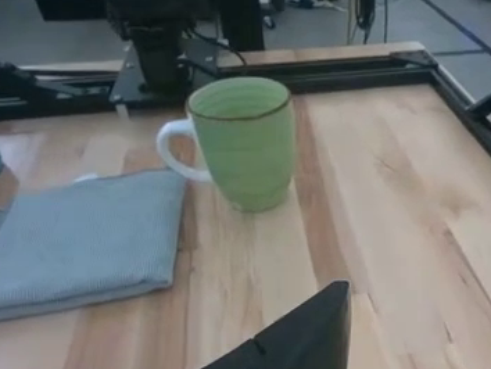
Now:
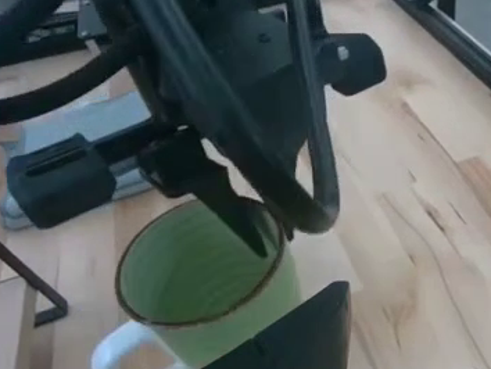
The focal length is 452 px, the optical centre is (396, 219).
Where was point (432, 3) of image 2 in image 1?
[489, 116]
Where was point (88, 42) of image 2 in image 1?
[118, 106]
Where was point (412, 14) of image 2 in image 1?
[467, 124]
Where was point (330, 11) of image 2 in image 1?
[378, 109]
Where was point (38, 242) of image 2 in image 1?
out of view
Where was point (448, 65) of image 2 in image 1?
out of view
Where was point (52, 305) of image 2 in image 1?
out of view
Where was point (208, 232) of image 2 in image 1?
out of view
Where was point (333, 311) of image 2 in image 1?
on the gripper
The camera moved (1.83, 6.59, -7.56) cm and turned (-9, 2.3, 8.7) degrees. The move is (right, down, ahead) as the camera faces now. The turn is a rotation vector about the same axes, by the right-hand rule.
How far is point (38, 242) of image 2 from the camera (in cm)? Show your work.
Match in image 1: out of view, so can't triangulate
Estimated depth: about 38.4 cm
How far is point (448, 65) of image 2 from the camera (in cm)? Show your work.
Match in image 1: out of view, so can't triangulate
Estimated depth: about 54.6 cm
